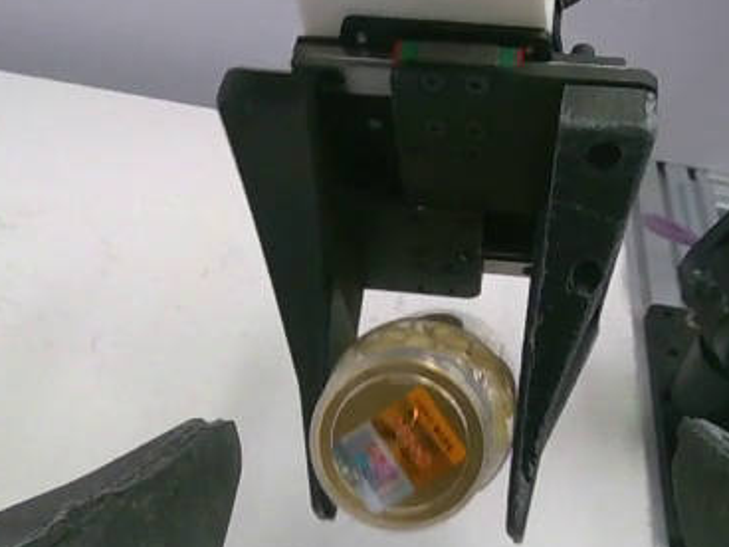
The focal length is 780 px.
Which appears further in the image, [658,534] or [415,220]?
[658,534]

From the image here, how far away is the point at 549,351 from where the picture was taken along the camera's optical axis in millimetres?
195

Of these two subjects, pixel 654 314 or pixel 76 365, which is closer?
pixel 76 365

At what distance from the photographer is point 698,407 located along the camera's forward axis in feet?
1.456

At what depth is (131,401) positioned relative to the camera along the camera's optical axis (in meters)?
0.462

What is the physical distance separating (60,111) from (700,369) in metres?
0.539

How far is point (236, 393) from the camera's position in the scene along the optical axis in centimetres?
47.0

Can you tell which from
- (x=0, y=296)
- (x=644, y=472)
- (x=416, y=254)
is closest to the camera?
(x=416, y=254)

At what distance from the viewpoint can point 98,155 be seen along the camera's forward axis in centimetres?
63.8

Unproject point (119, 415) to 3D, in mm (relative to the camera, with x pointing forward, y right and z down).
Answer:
(454, -139, 81)

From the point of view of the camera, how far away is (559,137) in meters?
0.170

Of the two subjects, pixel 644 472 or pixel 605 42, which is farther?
pixel 605 42

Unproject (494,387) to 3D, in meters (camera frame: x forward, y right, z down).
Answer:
(0.188, 0.032, 0.028)

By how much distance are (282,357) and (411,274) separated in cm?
25.9

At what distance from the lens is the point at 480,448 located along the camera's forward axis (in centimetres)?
16.3

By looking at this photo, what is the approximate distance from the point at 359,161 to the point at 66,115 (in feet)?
1.728

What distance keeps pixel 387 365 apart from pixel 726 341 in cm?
28.4

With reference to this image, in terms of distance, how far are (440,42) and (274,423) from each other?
312mm

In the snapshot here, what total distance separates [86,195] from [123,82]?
0.190 metres

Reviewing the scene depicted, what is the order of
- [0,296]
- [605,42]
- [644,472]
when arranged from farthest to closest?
[605,42] > [0,296] > [644,472]

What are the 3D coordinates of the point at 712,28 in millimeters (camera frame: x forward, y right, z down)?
(624, 284, -200)

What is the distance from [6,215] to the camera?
577 millimetres

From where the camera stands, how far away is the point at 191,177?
2.054 feet
